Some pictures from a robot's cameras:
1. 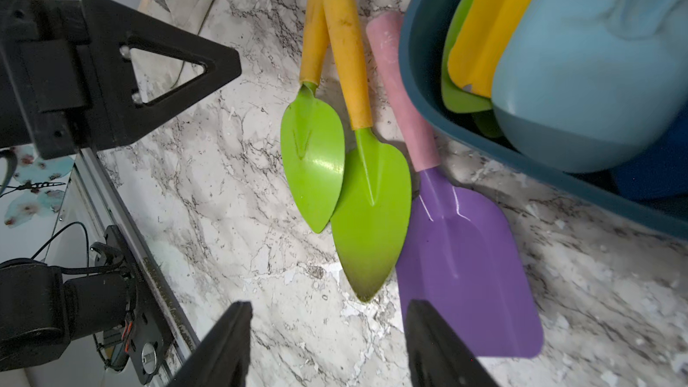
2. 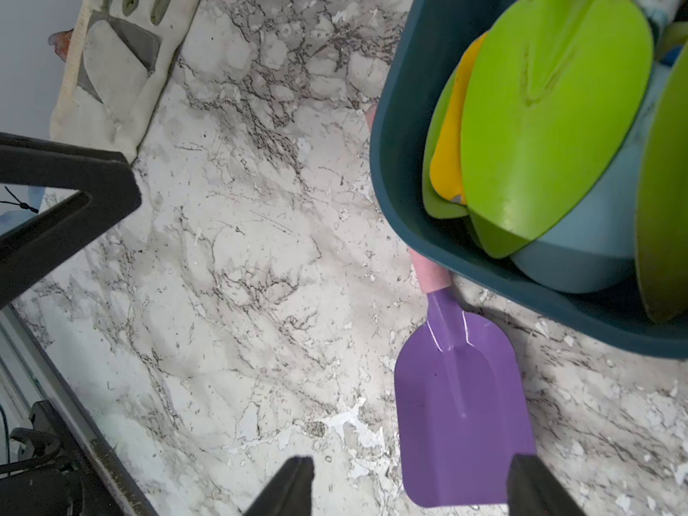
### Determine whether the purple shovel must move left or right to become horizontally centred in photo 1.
Left

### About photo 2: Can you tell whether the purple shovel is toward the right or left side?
Right

